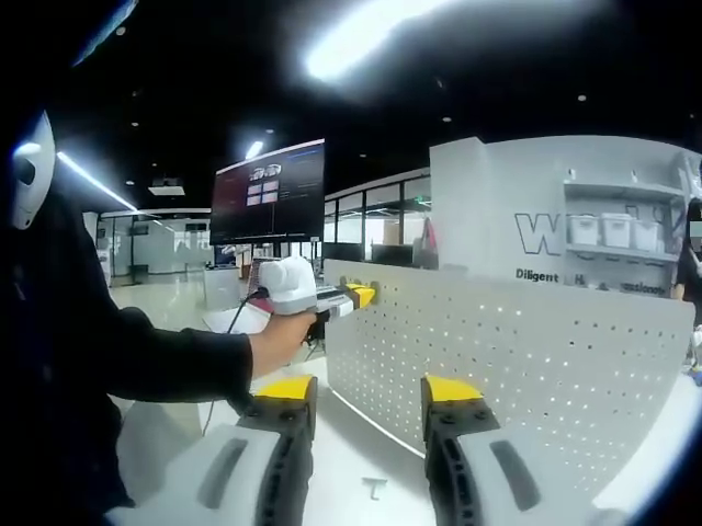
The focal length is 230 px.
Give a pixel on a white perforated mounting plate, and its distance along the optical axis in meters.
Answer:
[516, 362], 0.227 meters

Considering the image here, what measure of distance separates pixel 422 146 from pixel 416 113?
0.817 m

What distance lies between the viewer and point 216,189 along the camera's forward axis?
859 mm

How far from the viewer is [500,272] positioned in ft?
7.828

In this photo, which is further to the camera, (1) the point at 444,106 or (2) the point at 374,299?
(1) the point at 444,106

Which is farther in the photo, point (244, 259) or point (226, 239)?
point (244, 259)

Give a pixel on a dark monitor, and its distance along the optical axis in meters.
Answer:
(269, 192), 0.759 meters

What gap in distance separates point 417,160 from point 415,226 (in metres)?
1.157

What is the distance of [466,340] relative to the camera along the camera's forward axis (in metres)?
0.285

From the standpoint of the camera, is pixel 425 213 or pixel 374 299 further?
pixel 425 213

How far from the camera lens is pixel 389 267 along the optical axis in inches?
15.49

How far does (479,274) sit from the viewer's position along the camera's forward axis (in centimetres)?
250.5

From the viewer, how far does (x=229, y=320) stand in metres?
0.818

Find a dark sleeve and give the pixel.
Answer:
(143, 355)

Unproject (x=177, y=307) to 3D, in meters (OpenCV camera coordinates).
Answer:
(-3.620, 0.749, 3.377)

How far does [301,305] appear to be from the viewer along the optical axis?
0.302 m

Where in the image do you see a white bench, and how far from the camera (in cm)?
(351, 460), 33.5 cm

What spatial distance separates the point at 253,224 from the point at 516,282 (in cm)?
83.4

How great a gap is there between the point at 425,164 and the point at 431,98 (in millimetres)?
1742

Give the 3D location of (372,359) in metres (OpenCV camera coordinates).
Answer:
(0.018, 0.184, 0.442)

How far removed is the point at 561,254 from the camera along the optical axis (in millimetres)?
1816
